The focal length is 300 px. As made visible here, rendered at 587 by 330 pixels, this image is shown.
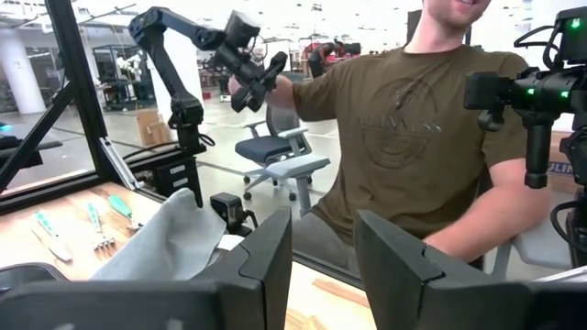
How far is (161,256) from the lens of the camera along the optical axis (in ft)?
1.180

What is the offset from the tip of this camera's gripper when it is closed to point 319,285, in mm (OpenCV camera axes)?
(17, 117, 232)

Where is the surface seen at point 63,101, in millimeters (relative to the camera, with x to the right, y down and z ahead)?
(-495, -142, 625)

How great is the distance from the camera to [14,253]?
44.5cm

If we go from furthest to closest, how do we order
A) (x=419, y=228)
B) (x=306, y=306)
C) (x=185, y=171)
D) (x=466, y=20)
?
1. (x=185, y=171)
2. (x=419, y=228)
3. (x=466, y=20)
4. (x=306, y=306)

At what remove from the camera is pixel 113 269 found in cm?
32.8

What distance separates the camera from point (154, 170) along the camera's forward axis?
80.6 centimetres

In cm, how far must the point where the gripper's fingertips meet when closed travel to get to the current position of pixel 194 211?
38.6

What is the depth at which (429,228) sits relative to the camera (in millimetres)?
576

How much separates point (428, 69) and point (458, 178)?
21.2 cm

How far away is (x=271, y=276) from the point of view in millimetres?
66

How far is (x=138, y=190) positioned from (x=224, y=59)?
0.345m

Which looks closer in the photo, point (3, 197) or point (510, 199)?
point (510, 199)

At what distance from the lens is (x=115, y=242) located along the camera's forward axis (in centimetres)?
45.9

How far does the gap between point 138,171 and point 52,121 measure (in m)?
0.213

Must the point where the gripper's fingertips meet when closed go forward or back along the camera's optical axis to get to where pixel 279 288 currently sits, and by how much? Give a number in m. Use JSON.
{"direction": "back", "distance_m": 0.033}

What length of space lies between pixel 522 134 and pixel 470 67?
148mm

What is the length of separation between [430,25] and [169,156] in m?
0.712

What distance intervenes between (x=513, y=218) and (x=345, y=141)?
345 mm

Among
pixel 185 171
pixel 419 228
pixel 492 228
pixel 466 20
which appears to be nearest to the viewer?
pixel 492 228

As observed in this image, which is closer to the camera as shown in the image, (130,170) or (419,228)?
(419,228)

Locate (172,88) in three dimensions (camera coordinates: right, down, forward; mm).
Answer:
(-336, -217, 807)

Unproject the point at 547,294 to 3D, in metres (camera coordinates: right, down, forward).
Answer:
(0.030, 0.015, 0.035)

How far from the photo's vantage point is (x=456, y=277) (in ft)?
0.193

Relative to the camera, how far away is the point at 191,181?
89.8 centimetres

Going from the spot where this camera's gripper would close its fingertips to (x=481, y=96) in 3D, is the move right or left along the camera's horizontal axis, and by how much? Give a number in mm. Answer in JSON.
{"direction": "right", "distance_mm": 233}

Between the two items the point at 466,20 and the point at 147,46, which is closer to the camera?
the point at 466,20
